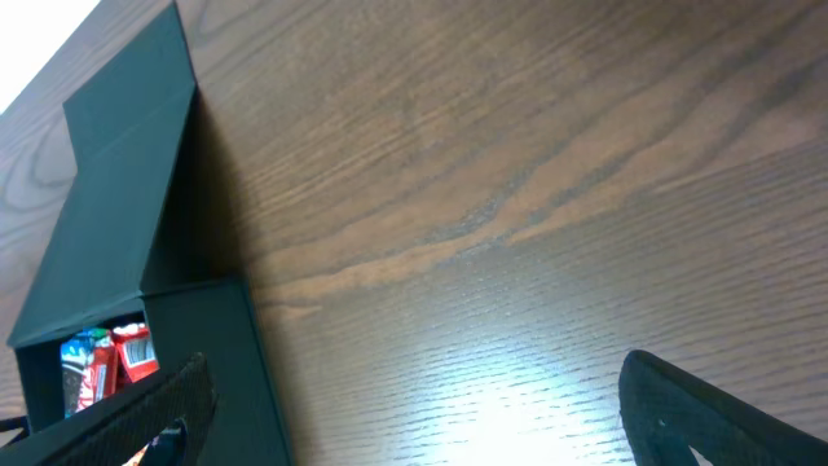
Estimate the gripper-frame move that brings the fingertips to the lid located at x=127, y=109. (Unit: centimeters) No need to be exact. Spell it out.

left: twenty-seven centimetres, up: one centimetre, forward: thirty-three centimetres

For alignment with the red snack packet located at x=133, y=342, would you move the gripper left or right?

left

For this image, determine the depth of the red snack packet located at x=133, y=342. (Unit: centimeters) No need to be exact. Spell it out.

thirty-three centimetres

